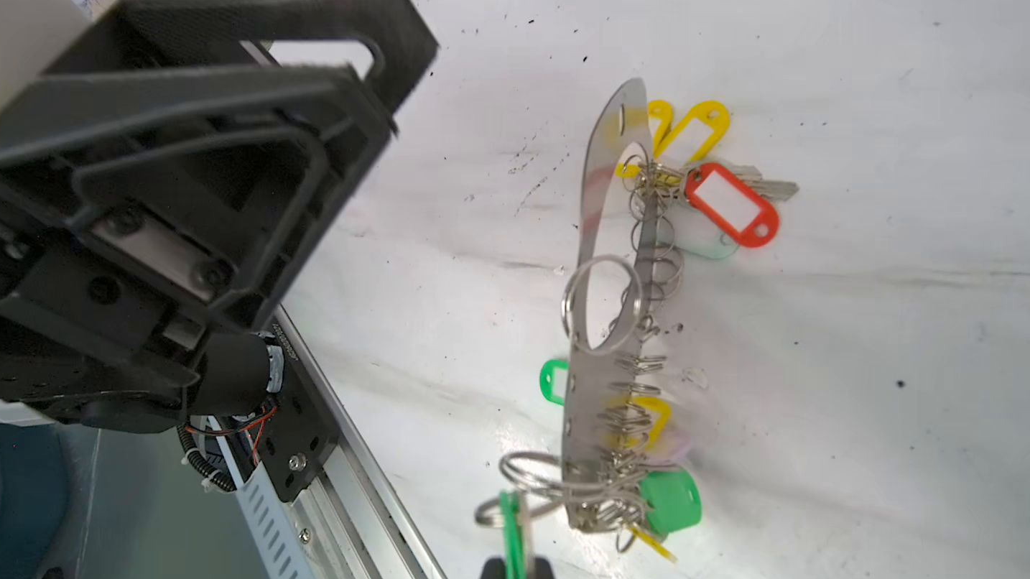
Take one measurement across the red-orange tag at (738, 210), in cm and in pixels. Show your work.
Real size: about 5.2 cm
Opposite edges: (690, 171), (773, 238)
Apparent size = sqrt((773 - 690)^2 + (238 - 171)^2) = 107 px
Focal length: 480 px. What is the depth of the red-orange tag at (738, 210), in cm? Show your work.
Distance = focal length * real size / apparent size = 480 * 5.2 / 107 = 23.3 cm
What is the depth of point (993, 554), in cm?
17.5
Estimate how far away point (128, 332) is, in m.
0.126
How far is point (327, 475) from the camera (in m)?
0.352
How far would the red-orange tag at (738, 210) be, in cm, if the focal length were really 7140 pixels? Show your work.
Distance = focal length * real size / apparent size = 7140 * 5.2 / 107 = 347.0 cm
